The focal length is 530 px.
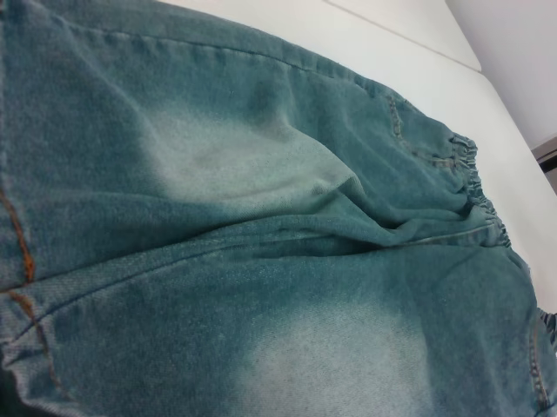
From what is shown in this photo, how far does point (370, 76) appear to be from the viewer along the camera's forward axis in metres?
0.54

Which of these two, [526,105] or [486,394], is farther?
[526,105]

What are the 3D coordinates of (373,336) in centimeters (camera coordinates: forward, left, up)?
(32.2, -6.1, -7.6)

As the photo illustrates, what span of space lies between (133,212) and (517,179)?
61.9cm

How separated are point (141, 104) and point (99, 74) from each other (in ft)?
0.08

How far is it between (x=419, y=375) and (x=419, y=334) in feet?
0.09

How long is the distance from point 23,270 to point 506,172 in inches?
25.18

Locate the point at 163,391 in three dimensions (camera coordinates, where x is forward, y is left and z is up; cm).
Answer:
(21.1, 4.3, -7.2)

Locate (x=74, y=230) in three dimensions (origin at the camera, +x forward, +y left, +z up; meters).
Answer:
(0.203, 0.075, -0.007)

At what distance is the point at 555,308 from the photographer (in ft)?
1.87

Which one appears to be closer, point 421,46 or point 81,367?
point 81,367

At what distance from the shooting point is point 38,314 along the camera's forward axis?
184 millimetres

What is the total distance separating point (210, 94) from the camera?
33.0 centimetres

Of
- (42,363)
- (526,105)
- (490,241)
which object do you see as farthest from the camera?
(526,105)

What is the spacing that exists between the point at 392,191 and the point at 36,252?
0.29 metres

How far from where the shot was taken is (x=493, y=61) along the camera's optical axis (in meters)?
0.89

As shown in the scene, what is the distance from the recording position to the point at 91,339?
19.7 centimetres

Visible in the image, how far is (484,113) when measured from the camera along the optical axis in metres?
0.76

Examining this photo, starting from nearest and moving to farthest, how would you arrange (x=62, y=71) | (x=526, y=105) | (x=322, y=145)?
(x=62, y=71)
(x=322, y=145)
(x=526, y=105)

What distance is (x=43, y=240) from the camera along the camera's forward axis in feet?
0.63

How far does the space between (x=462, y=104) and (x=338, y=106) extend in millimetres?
348

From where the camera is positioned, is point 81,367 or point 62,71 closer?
point 81,367

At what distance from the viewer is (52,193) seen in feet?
0.70
